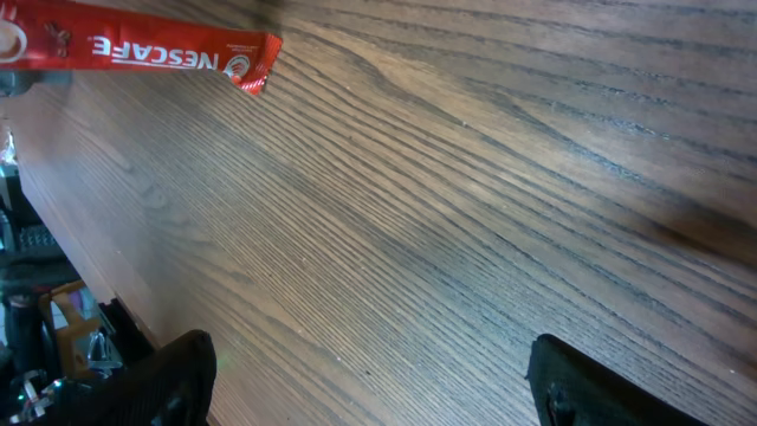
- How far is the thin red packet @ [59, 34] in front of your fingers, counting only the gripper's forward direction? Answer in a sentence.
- For the fingertips to be even with the thin red packet @ [59, 34], the arm must advance 7.1 cm.
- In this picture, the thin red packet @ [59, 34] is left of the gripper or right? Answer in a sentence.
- From the hand's current position, the thin red packet @ [59, 34] is to the left.
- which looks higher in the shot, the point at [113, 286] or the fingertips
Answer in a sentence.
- The point at [113, 286] is higher in the shot.
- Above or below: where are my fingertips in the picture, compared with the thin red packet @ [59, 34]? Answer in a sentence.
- The fingertips appear below the thin red packet @ [59, 34] in the picture.
